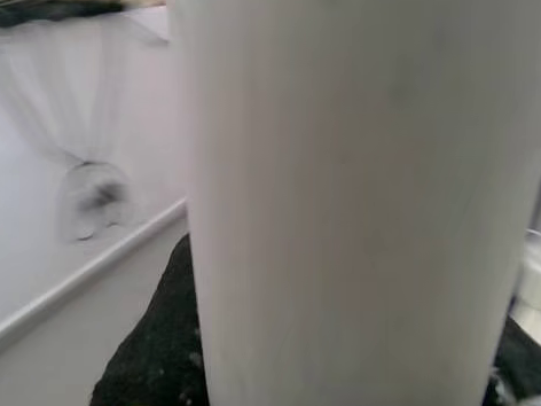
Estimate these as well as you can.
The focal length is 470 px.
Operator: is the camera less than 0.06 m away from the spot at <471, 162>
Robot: Yes.
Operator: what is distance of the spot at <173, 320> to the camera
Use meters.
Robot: 0.067
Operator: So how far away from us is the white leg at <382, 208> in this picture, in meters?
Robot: 0.051
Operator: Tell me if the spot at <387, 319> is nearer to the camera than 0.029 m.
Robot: No.
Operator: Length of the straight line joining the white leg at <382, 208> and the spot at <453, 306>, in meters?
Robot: 0.018
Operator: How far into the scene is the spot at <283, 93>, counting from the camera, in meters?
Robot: 0.048
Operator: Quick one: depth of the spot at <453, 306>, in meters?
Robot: 0.058
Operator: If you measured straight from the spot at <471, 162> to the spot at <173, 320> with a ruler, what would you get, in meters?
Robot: 0.045
